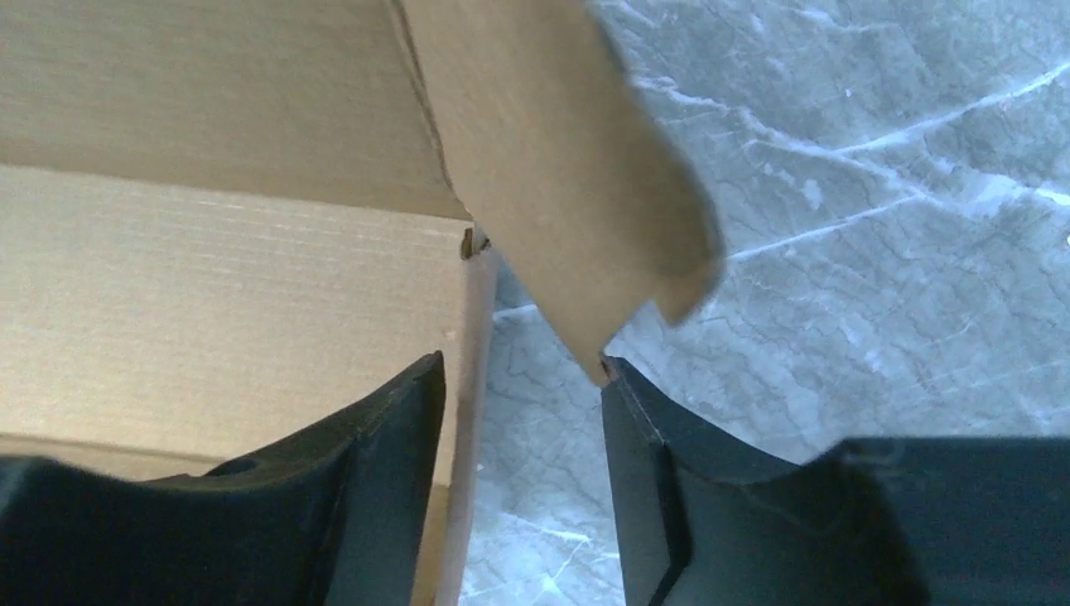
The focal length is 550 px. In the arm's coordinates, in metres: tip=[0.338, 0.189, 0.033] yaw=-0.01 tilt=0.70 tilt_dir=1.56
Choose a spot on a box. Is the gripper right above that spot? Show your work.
Box: pixel (265, 150)
Going straight down, the gripper lands at: (526, 345)
Offset right in the picture: about -0.077 m
Offset up in the picture: about 0.060 m
Picture right, in the arm's axes = (cos(yaw), sin(yaw)) = (cos(-0.01), sin(-0.01)) = (1.000, -0.010)
Picture up, in the arm's axes = (-sin(yaw), cos(yaw)) = (0.010, 1.000)
Move = offset right * picture right + offset up * picture up = -0.077 * (1.000, -0.010) + 0.060 * (0.010, 1.000) = (-0.076, 0.061) m
New position = tip + move = (0.338, 0.189) + (-0.076, 0.061) = (0.262, 0.250) m
Length of the move = sqrt((-0.076)^2 + 0.061^2) = 0.097 m
Lined up (within 0.02 m)? 0.097 >= 0.02, so no
